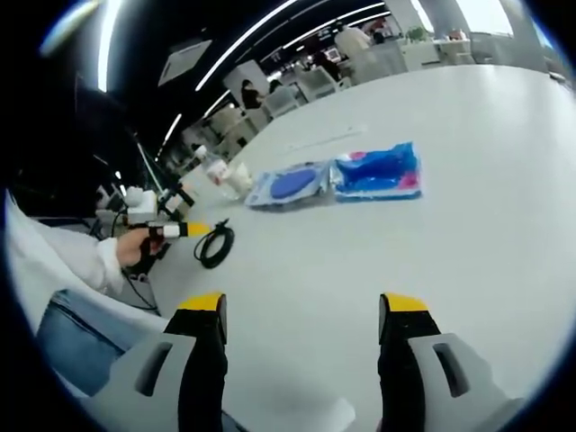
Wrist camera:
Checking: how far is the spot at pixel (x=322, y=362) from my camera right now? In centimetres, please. 13.5
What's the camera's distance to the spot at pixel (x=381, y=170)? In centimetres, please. 24.9
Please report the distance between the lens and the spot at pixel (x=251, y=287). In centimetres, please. 25.2
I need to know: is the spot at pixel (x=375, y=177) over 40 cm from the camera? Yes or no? No
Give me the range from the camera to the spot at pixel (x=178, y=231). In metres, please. 0.324
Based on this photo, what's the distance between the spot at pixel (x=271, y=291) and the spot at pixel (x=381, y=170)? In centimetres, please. 22.3
